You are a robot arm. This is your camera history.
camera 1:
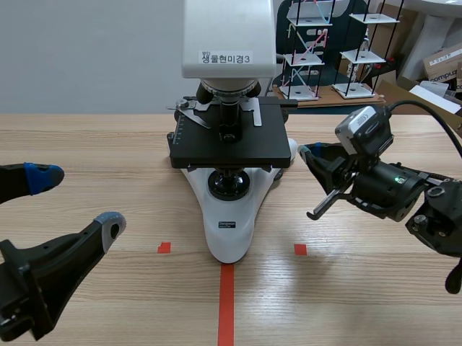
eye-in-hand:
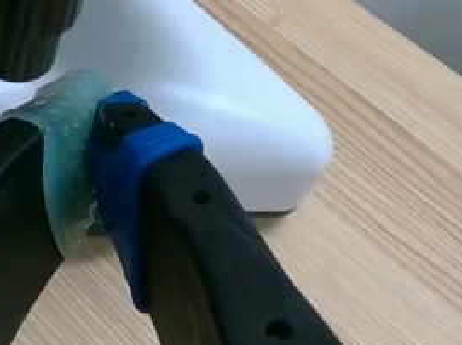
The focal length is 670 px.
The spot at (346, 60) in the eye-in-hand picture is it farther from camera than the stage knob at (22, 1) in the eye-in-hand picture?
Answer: yes
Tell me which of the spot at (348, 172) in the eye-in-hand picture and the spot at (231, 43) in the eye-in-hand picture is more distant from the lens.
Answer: The spot at (348, 172) in the eye-in-hand picture, it's more distant.
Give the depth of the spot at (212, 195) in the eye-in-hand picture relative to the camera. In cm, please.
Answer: 9.2 centimetres, roughly.
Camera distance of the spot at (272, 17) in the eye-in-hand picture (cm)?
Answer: 37.1 centimetres or so.
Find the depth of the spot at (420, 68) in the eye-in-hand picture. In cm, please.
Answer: 38.9 centimetres.
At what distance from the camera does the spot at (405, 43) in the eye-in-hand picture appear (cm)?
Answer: I'd estimate 40.1 centimetres.
